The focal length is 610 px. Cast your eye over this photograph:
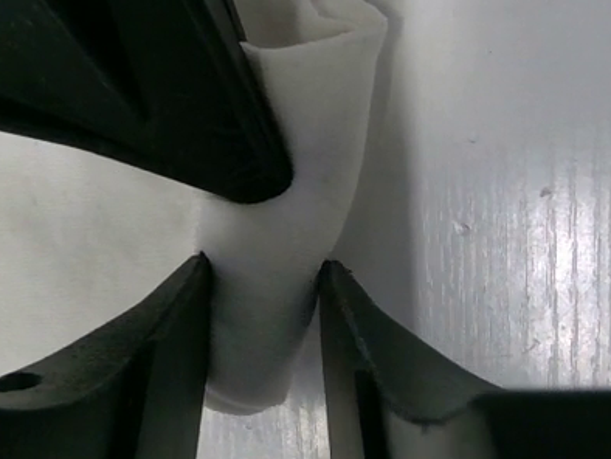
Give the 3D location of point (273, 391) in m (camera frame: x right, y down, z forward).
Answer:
(-0.009, 0.043, 0.164)

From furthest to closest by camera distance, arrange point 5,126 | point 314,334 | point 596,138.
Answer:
point 314,334 > point 596,138 > point 5,126

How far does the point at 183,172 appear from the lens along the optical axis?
0.426 feet

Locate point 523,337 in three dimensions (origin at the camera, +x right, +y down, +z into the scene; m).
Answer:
(0.053, 0.026, 0.150)

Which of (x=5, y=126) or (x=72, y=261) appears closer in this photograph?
(x=5, y=126)

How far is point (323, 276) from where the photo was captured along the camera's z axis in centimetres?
14.0

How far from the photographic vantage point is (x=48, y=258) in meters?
0.171

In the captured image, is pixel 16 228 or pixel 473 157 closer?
pixel 473 157

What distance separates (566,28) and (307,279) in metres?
0.086

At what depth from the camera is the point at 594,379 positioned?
148 mm

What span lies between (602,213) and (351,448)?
9.4cm

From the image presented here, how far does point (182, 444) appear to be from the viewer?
0.364 ft

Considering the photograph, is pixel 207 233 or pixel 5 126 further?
pixel 207 233

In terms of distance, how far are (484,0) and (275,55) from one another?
2.01 inches

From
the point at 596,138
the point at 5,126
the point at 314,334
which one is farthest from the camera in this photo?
the point at 314,334

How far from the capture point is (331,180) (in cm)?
15.1

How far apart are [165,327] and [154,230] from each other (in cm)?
7.1

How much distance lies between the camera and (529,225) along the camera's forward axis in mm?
146

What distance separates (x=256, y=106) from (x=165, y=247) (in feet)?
0.188

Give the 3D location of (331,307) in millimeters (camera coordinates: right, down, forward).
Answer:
(5, 15, 122)

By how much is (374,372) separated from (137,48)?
2.71 inches

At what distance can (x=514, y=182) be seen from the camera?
14.5cm

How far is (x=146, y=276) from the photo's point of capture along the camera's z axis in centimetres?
16.6
